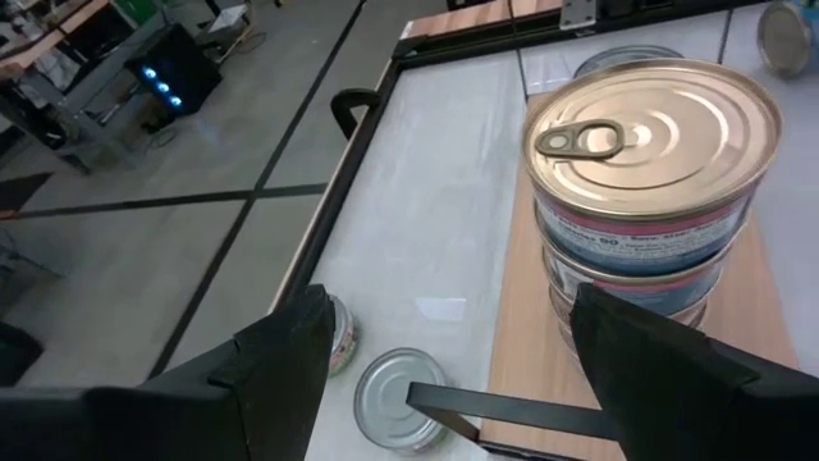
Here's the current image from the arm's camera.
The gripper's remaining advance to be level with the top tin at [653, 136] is 62 millimeters.
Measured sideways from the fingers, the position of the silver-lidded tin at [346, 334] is 82 millimeters to the left.
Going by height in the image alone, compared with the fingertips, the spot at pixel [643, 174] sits higher.
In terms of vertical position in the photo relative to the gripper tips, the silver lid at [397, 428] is further down.
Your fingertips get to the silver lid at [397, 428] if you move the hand 25 millimeters to the left, 222 millimeters down and 181 millimeters forward.
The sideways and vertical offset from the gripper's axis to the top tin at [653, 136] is 80 millimeters to the right and 37 millimeters up.
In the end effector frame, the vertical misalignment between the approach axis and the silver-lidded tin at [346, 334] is 192 millimeters down.
